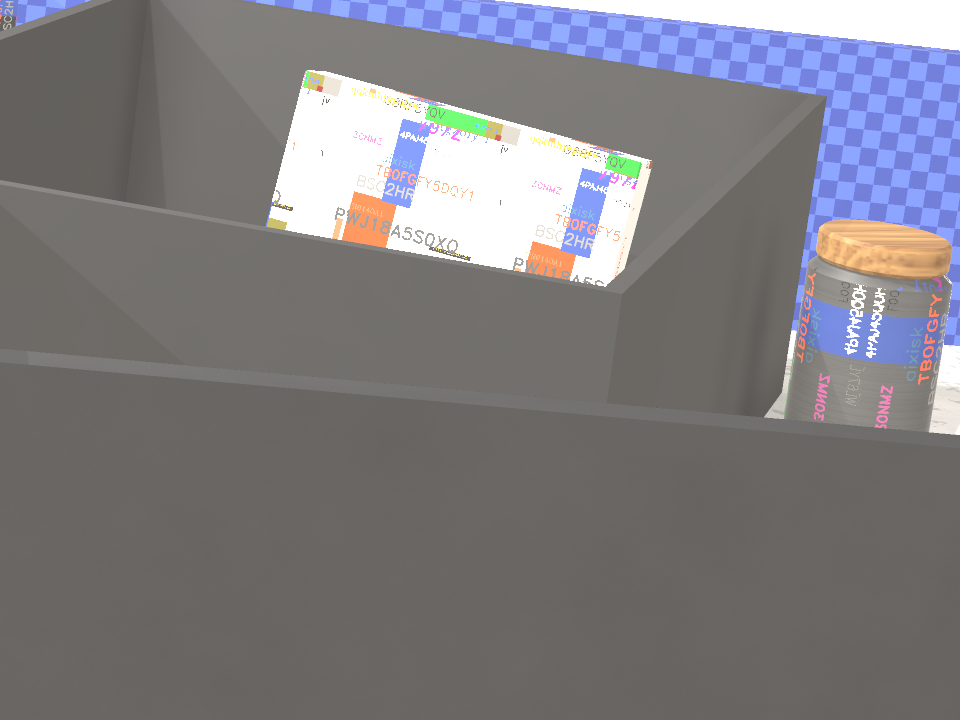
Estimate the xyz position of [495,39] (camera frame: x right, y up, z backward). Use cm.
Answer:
(1.0, 20.5, -250.0)

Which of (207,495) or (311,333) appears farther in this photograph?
(311,333)

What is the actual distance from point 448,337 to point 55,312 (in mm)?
170

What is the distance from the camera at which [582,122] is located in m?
2.18

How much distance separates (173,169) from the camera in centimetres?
224.3

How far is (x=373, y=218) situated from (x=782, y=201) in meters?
0.22

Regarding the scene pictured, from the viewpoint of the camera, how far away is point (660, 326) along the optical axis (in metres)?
1.70

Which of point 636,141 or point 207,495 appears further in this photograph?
point 636,141

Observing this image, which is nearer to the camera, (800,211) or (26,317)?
(26,317)

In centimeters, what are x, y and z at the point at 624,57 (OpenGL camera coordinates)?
(9.3, 19.5, -251.5)

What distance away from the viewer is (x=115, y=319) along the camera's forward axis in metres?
1.64

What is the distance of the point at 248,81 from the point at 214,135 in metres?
0.04

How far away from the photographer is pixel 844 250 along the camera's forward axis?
1893 millimetres

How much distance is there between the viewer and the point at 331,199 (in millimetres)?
2013

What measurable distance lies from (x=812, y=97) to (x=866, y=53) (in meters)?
0.40

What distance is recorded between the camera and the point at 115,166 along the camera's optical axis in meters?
2.22

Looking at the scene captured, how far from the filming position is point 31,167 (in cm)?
207.3
